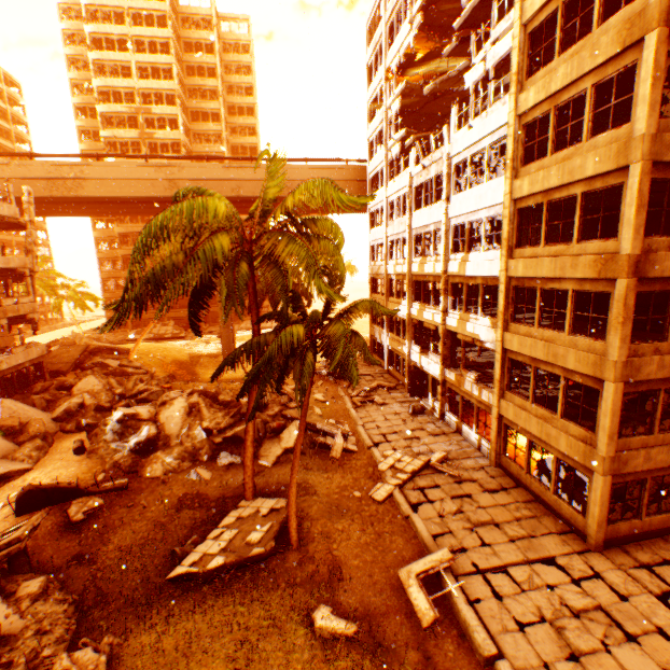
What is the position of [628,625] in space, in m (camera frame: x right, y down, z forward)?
(7.46, 7.39, 8.85)

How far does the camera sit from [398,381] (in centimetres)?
2793

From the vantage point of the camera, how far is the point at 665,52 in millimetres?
8585

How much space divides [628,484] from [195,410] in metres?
19.9

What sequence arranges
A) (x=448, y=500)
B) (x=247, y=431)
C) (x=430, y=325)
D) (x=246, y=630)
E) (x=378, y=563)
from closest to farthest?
1. (x=246, y=630)
2. (x=378, y=563)
3. (x=247, y=431)
4. (x=448, y=500)
5. (x=430, y=325)

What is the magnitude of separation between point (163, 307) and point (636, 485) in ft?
57.5

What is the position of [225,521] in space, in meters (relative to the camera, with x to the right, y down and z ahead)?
(-3.97, 6.78, 12.46)

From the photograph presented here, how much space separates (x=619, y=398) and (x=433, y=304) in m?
11.9

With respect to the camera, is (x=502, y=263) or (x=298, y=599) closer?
(x=298, y=599)

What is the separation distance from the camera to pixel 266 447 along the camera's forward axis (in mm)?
17059

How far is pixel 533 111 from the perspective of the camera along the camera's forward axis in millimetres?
12489

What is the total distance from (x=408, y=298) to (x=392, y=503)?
1427cm

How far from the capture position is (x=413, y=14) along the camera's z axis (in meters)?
21.0

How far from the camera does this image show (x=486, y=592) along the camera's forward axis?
9862 millimetres

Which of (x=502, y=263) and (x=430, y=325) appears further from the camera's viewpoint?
(x=430, y=325)

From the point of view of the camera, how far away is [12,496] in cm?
1378

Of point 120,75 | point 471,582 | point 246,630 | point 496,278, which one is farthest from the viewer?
point 120,75

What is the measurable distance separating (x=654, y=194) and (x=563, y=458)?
12.5 meters

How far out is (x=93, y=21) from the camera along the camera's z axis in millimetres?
43829

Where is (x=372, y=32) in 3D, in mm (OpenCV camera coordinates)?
(3092, -25287, 28900)

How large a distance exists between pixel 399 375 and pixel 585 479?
1525 centimetres

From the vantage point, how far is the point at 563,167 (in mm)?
11264
